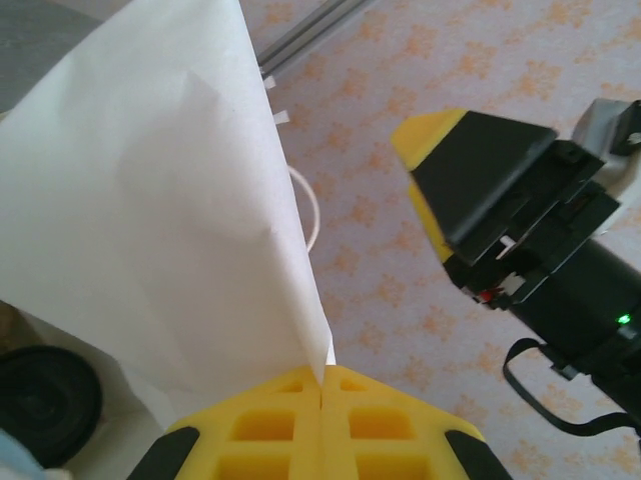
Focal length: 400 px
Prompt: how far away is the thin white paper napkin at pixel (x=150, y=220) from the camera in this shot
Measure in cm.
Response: Around 10.6 cm.

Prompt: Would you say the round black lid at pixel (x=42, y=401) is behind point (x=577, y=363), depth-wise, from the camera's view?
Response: yes

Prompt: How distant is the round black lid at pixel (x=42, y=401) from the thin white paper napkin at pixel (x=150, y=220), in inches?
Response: The distance is about 10.6 in.

